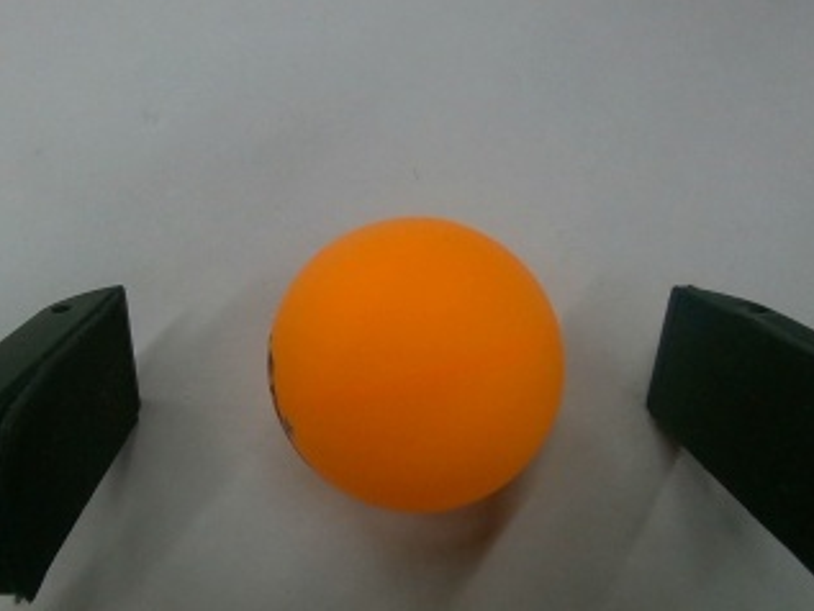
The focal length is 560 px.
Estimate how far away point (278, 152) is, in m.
0.120
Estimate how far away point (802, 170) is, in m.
0.117
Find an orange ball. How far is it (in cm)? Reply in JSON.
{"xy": [419, 355], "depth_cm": 6.3}
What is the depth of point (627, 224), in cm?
11.2
